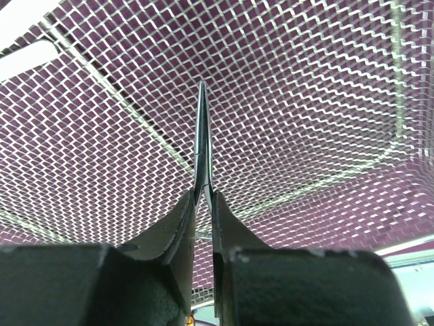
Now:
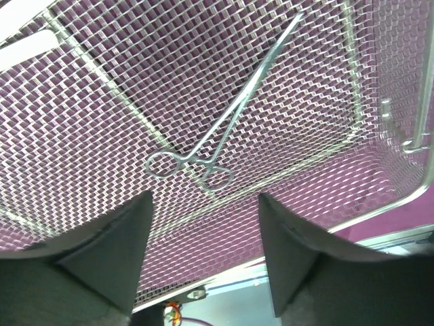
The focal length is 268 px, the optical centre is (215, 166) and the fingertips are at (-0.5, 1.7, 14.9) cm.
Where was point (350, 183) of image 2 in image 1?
[385, 204]
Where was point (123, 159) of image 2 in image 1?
[132, 173]
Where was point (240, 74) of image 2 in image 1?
[262, 86]
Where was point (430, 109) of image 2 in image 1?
out of view
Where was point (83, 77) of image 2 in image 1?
[88, 88]
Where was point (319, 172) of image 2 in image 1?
[348, 189]
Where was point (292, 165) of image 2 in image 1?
[318, 181]
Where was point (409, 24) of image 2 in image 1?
out of view
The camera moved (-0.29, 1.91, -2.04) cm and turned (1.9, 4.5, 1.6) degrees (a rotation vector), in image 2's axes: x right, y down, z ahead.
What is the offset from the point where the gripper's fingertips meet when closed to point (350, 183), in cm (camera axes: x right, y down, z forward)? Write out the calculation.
In image 1: (385, 204)
Lens distortion: small
Without the rotation = (385, 204) rotated by (-1.9, -4.5, -1.6) degrees = (359, 207)
Shift in y = 207 - 183 = 24 px
Pixels from centre = 207 - 166 = 41 px
Depth = (focal length * move down - pixels from centre * move ahead) / shift = (268 * 1.91 - 41 * (-2.04)) / 24 = (511.88 - (-83.64)) / 24 = 595.52 / 24 = 24.8 cm
Right of the camera ~ 12.7 cm
Down from the camera ~ 1.6 cm
Offset = (right, down, depth) - fingertips = (12.7, 1.6, 24.8) - (-0.5, 1.7, 14.9) = (13.2, -0.1, 9.9) cm
Between the fingers? no
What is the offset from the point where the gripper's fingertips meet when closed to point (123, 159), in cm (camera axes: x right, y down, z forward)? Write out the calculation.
In image 1: (132, 173)
Lens distortion: small
Without the rotation = (132, 173) rotated by (-1.9, -4.5, -1.6) degrees = (109, 185)
Shift in y = 185 - 159 = 26 px
Pixels from centre = 185 - 166 = 19 px
Depth = (focal length * move down - pixels from centre * move ahead) / shift = (268 * 1.91 - 19 * (-2.04)) / 26 = (511.88 - (-38.76)) / 26 = 550.64 / 26 = 21.2 cm
Right of the camera = (x - centre x) * depth / focal length = (123 - 215) * 21.2 / 268 = -7.3 cm
Down from the camera = (y - centre y) * depth / focal length = (159 - 166) * 21.2 / 268 = -0.6 cm
Offset = (right, down, depth) - fingertips = (-7.3, -0.6, 21.2) - (-0.5, 1.7, 14.9) = (-6.8, -2.3, 6.3) cm
Between the fingers? no
